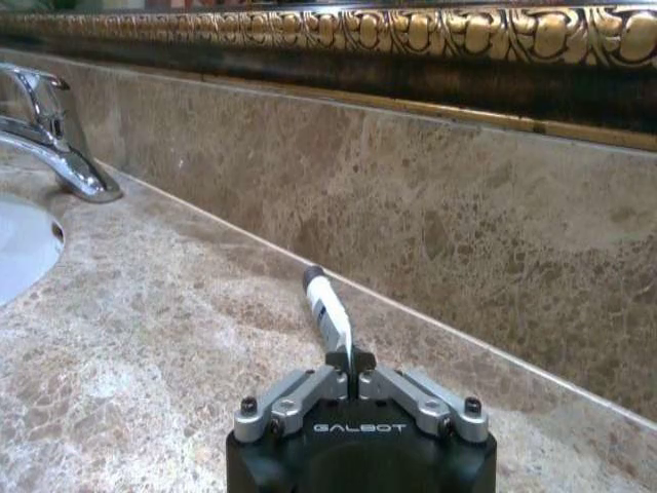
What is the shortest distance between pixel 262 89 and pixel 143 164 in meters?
0.278

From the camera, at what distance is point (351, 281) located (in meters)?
0.325

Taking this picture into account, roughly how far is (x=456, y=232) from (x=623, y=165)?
0.102 meters

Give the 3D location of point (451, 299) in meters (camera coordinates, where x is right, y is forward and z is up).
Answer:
(0.097, 0.271, -0.028)

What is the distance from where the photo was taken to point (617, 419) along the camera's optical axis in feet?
0.700

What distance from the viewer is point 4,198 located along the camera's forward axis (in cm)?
47.1

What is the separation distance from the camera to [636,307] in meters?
0.203

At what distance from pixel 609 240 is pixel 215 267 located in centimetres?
31.7

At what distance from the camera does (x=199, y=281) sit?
31.4cm

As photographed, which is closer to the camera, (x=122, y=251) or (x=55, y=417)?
(x=55, y=417)

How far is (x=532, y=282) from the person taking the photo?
0.234 m

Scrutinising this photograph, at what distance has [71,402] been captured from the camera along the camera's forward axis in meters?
0.203

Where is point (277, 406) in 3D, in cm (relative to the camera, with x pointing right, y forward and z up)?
(-2.3, 14.1, -4.8)

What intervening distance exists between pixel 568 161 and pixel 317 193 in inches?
7.94

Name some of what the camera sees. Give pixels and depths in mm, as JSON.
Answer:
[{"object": "small white tube", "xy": [326, 313], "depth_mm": 252}]

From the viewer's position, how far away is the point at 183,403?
0.206 metres
